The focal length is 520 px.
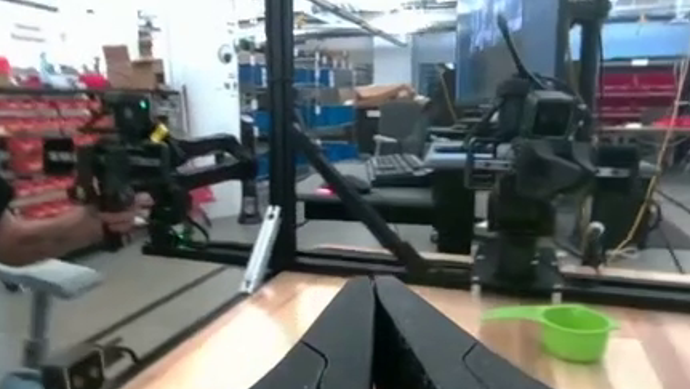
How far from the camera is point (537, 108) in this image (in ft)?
1.960

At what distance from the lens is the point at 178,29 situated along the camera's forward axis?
4.070 m

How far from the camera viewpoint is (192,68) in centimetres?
410.7

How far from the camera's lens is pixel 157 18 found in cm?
406.6

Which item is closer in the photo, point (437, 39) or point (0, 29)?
point (0, 29)

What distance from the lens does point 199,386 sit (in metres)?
0.490

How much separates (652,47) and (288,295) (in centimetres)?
476.8

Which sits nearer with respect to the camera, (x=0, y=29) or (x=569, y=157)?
(x=569, y=157)

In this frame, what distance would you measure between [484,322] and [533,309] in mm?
69

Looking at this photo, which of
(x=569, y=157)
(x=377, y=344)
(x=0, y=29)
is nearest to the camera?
(x=377, y=344)

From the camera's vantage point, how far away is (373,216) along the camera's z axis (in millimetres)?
815

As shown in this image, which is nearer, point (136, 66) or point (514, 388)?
point (514, 388)

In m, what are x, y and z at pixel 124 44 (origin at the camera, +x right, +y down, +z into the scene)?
(-1.753, -1.192, 4.053)

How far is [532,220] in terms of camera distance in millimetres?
728

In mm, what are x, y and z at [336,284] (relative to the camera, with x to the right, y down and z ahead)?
(-13, 134, 775)

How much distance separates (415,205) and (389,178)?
118 mm

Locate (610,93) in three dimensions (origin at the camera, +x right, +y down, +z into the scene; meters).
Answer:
(2.266, -0.861, 4.531)

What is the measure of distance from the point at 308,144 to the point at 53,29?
156.90 inches

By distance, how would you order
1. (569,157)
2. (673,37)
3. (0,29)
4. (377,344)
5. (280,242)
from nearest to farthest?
1. (377,344)
2. (569,157)
3. (280,242)
4. (0,29)
5. (673,37)

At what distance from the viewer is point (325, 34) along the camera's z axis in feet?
15.726

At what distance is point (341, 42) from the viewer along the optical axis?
4804 mm

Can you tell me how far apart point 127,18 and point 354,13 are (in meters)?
1.956

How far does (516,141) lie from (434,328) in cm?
54.7
